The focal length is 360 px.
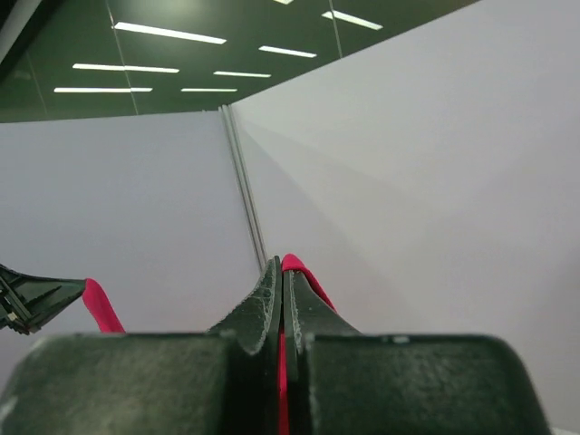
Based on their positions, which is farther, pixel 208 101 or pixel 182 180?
pixel 208 101

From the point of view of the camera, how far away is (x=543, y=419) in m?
0.030

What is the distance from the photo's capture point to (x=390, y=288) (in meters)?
0.965

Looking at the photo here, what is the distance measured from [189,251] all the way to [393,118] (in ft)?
2.214

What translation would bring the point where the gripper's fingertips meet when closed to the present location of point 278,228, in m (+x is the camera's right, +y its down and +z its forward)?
(-0.030, 0.014, 1.013)

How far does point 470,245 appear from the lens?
79.9cm

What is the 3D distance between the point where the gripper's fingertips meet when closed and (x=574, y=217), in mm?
751

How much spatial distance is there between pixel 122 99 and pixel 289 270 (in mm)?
2460

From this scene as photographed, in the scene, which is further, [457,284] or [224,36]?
[224,36]

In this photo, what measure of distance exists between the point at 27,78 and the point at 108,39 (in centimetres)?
129.4

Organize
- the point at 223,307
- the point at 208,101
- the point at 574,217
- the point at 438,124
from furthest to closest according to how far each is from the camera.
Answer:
1. the point at 208,101
2. the point at 223,307
3. the point at 438,124
4. the point at 574,217

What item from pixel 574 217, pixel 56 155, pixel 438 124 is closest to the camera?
pixel 574 217

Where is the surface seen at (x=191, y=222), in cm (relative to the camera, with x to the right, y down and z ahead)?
(-29.1, 1.3, 106.9)

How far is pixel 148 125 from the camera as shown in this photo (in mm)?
1001

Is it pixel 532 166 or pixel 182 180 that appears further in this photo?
pixel 182 180

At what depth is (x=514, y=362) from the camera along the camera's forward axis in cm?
3.2

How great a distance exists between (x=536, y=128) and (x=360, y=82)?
1.276 feet

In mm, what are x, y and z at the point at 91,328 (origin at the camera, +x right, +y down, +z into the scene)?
(-468, 261, 833)

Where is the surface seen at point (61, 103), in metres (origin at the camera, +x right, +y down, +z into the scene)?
(-1.762, -0.889, 2.719)

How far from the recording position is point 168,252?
3.303 ft

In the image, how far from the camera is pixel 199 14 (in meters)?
1.798

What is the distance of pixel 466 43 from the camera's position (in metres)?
0.702

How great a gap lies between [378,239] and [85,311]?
2.447 ft

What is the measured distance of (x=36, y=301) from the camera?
0.474 meters

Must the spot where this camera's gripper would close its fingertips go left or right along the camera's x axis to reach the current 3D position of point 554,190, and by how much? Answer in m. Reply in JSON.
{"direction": "right", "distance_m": 0.513}

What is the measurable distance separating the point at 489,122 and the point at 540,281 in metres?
0.346

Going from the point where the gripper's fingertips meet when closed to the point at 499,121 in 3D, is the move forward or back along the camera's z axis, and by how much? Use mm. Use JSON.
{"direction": "forward", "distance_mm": 551}
